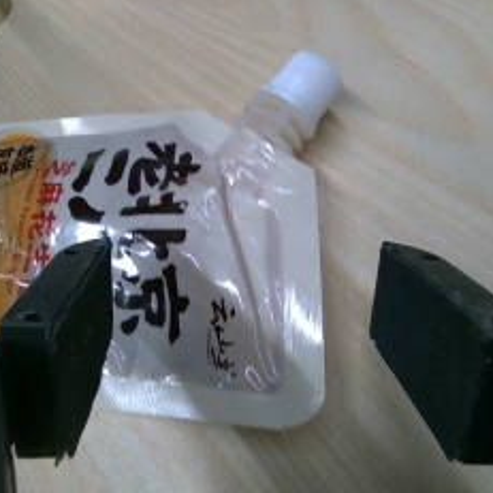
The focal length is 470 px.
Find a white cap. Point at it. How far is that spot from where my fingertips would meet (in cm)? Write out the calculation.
Where the fingertips would meet: at (234, 264), depth ≈ 11.2 cm
White cap: at (301, 86), depth ≈ 12.8 cm
Ahead = object depth − fingertip depth = 12.8 − 11.2 = 1.6 cm
Right of the fingertips ≈ 2.0 cm
Down from the fingertips ≈ -4.8 cm
Distance = √(ahead² + right² + down²) = √(1.6² + 2.0² + (-4.8)²) = 5.4 cm
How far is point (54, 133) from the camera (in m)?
0.161
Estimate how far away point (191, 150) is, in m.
0.134
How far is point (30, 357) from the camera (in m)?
0.065
